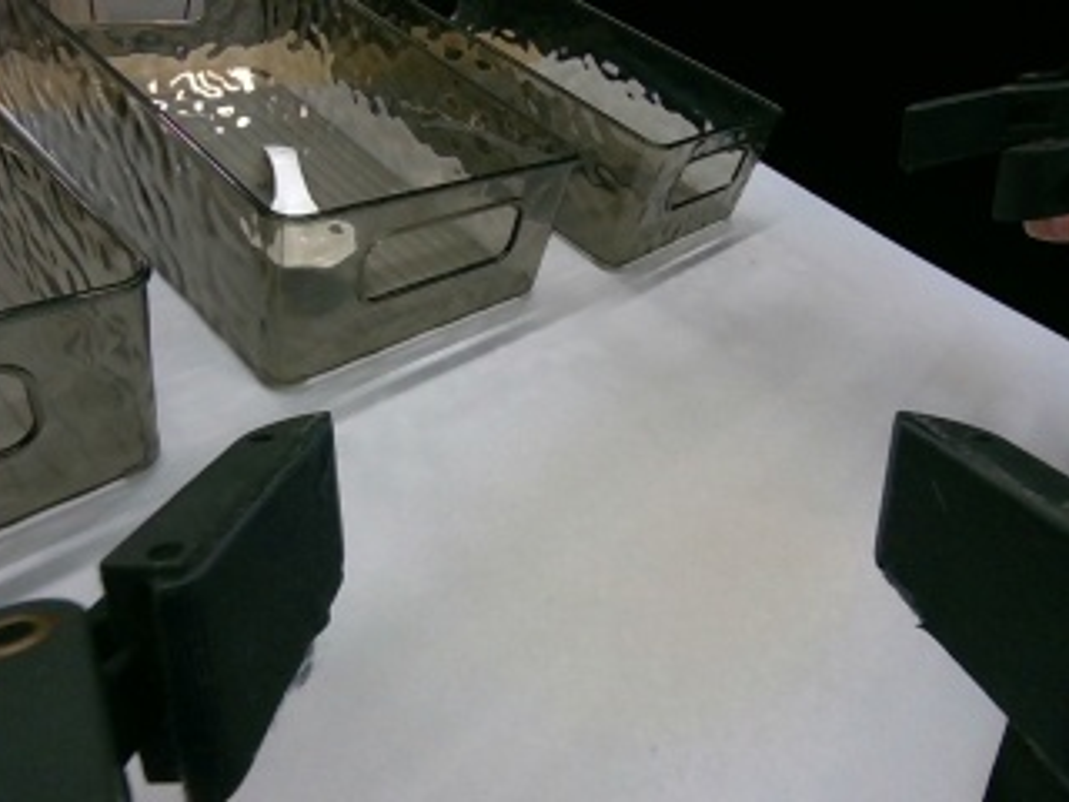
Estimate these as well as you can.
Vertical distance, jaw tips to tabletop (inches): 5.2
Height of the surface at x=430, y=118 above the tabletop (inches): 1.8
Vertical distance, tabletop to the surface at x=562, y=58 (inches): 1.3
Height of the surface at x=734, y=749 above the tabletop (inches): 0.0
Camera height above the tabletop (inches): 8.2
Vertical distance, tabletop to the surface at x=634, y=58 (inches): 2.3
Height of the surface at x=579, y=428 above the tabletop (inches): 0.0
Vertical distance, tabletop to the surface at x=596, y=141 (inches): 2.4
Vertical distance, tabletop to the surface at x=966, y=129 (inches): 5.6
